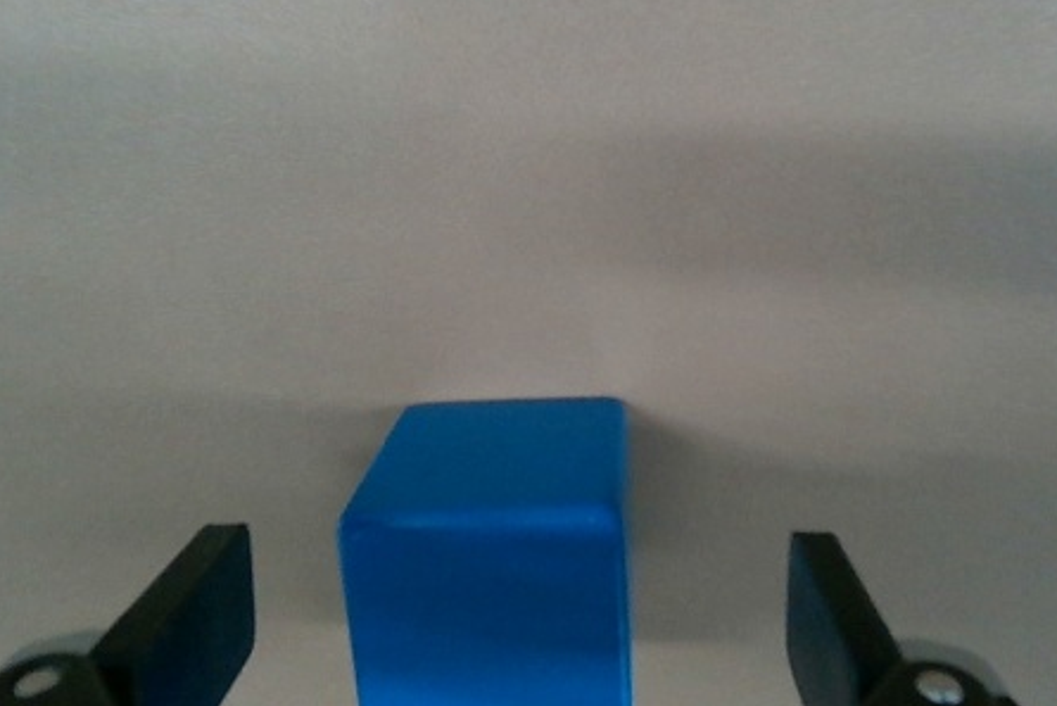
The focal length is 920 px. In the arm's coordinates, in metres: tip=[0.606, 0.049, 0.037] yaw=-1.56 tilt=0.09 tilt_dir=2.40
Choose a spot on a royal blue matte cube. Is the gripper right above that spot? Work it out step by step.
Royal blue matte cube: pixel (492, 576)
Spot straight below the gripper: (529, 554)
Gap right in the picture ≈ -0.006 m
Gap up in the picture ≈ -0.001 m
Picture right, in the arm's axes = (cos(yaw), sin(yaw)) = (cos(-1.56), sin(-1.56)) = (0.011, -1.000)
Picture up, in the arm's axes = (-sin(yaw), cos(yaw)) = (1.000, 0.011)
Move = gap right · picture right + gap up · picture up = -0.006 · (0.011, -1.000) + (-0.001) · (1.000, 0.011) = (-0.001, 0.006) m
New position = tip + move = (0.606, 0.049) + (-0.001, 0.006) = (0.605, 0.055) m
Length of the move = √((-0.001)² + 0.006²) = 0.006 m
Lined up (within 0.02 m)? 0.006 < 0.02, so yes
